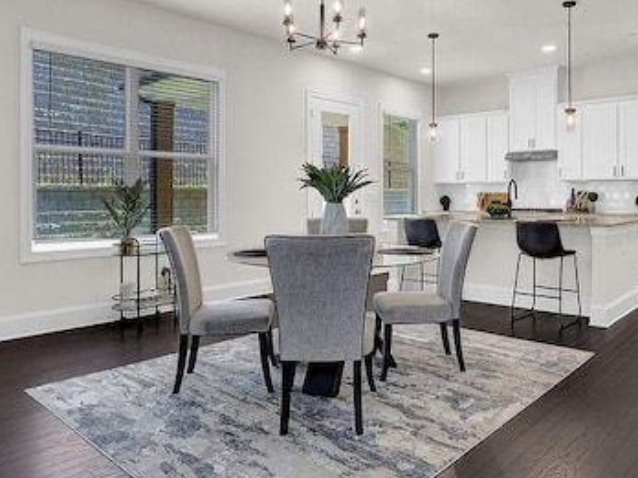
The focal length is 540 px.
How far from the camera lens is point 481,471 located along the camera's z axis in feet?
7.49

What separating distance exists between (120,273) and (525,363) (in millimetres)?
3605

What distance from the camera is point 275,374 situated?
11.8 feet

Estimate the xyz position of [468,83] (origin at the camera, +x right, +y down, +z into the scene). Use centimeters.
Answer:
(243, -253, 840)

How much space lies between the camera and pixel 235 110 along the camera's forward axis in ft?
19.6

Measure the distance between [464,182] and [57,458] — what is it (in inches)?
271

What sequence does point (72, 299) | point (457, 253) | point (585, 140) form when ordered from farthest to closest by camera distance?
point (585, 140), point (72, 299), point (457, 253)

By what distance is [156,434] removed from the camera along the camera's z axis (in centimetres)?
282

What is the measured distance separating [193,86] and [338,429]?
13.6 feet

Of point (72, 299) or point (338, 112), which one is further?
point (338, 112)

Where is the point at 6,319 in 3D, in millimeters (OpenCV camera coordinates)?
(-2386, 606, 4707)

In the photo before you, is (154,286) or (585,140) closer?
(154,286)

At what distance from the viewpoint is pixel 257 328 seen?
3.22 metres

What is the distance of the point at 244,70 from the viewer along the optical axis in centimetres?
604

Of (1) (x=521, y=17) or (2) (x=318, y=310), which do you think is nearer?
(2) (x=318, y=310)

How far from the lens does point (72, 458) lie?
2645 millimetres

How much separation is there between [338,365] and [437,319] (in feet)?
2.20

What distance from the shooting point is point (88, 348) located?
14.5ft

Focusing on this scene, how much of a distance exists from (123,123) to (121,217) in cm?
90

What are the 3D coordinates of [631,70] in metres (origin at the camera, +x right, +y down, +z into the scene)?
(4.10, -2.21, 6.50)

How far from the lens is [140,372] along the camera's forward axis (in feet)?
12.4

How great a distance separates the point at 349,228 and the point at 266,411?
136 cm

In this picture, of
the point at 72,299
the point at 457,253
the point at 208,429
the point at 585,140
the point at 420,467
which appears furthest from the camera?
the point at 585,140
